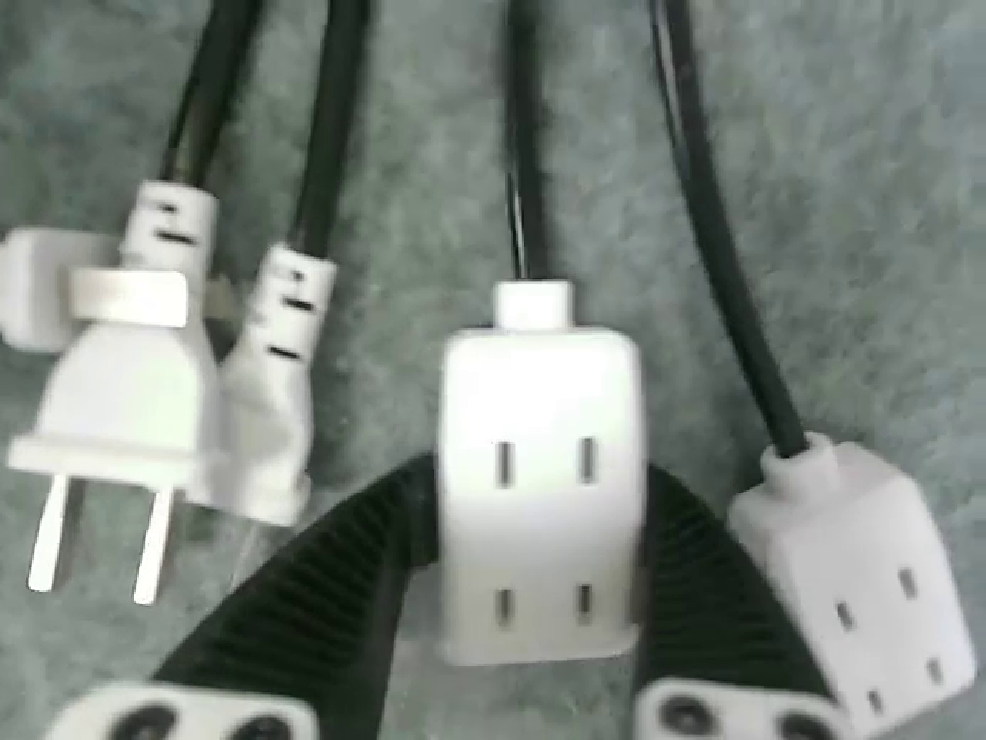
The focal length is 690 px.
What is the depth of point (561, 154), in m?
0.107
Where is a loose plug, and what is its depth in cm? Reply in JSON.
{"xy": [116, 387], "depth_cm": 8.4}
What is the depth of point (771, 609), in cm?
8.9
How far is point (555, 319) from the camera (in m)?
0.105
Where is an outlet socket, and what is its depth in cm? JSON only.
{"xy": [539, 401], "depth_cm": 10.2}
